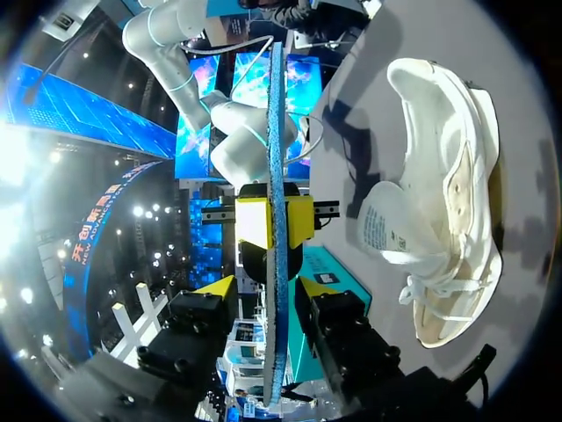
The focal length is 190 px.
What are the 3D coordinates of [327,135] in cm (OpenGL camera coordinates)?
(18.9, 26.9, -61.6)

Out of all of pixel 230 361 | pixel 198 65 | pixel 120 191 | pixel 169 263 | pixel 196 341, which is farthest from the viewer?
pixel 169 263

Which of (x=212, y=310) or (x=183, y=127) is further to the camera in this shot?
(x=183, y=127)

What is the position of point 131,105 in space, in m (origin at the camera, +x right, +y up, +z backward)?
(-3.845, 2.825, -3.251)

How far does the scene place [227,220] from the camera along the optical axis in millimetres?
175

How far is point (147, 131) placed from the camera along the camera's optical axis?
3699 millimetres

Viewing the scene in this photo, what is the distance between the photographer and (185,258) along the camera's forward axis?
20.546 ft

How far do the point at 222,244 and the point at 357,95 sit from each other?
638.5cm

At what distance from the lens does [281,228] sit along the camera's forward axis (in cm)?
7.8

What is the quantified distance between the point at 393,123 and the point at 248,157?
272mm

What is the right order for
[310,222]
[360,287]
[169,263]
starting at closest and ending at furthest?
[310,222] → [360,287] → [169,263]

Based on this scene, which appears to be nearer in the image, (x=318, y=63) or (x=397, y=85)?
(x=397, y=85)

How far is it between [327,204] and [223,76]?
9.227ft

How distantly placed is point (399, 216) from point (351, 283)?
32.8 centimetres

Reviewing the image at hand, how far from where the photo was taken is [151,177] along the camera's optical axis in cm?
450.8

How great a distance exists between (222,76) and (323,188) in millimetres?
2465

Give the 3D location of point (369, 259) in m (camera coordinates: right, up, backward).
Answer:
(0.201, -0.105, -0.350)

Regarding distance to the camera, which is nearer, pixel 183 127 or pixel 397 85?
pixel 397 85

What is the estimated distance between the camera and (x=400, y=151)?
9.69 inches

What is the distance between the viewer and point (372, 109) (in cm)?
31.1

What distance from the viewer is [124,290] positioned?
11.236ft

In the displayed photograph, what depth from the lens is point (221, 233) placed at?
621.3 centimetres

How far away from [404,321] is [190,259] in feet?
23.399
